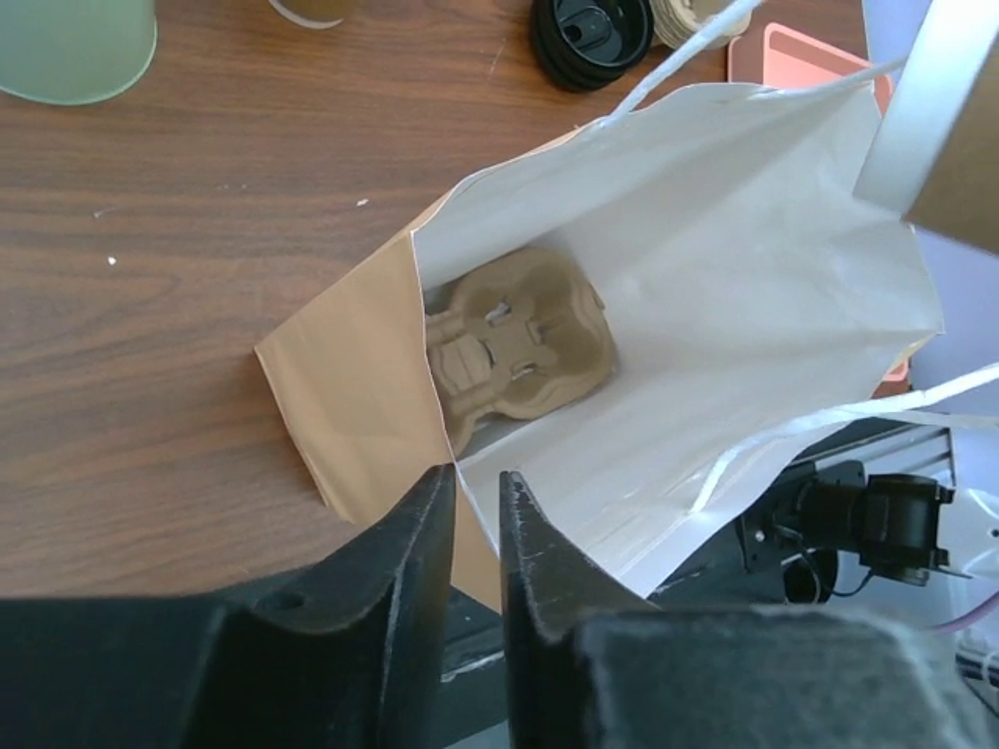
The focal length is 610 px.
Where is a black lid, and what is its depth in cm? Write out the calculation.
Location: (584, 39)
Edge pixels: (533, 45), (650, 45)
Apparent size = 650 - 533 = 117 px
Real size ~ 9.1 cm
Depth = focal length * real size / apparent size = 610 * 9.1 / 117 = 47.4 cm
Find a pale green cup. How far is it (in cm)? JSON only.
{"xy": [67, 50], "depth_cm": 28.7}
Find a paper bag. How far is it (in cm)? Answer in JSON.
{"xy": [765, 295], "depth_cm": 31.6}
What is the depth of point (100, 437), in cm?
32.9
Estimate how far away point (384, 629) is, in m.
0.062
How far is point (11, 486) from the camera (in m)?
0.310
